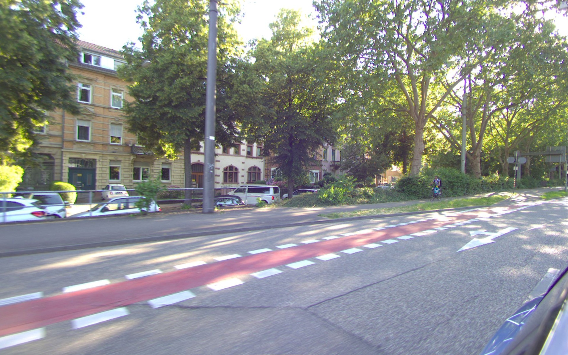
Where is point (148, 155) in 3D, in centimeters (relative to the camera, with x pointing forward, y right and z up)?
(3029, -1359, 187)

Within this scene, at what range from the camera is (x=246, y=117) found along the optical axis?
1878 cm

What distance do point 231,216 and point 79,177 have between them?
24269 millimetres

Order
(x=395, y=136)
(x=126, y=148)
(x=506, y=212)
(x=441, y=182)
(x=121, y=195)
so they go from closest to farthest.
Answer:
(x=121, y=195) → (x=506, y=212) → (x=441, y=182) → (x=126, y=148) → (x=395, y=136)

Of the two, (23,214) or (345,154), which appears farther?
(345,154)

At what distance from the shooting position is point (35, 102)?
45.7 ft

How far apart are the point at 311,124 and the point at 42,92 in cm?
1867

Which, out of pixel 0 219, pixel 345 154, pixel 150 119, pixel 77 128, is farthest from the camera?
pixel 345 154

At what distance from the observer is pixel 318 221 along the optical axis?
9898 mm

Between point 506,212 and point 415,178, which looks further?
point 415,178

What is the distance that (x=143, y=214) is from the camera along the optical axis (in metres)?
10.1

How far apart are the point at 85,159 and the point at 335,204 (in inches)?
1182

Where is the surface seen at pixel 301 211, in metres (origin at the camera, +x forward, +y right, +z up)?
(11.65, 0.84, -1.44)

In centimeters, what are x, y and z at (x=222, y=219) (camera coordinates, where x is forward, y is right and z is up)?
(960, -189, -141)

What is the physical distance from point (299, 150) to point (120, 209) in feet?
54.2

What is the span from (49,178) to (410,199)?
29.6 meters

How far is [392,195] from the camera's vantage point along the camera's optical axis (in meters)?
17.9

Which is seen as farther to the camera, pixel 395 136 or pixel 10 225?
pixel 395 136

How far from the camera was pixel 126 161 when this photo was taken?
98.0 ft

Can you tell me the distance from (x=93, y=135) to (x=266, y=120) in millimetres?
17112

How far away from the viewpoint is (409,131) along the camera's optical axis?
38.7 m

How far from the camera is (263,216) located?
10264mm

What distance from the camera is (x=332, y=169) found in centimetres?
5225
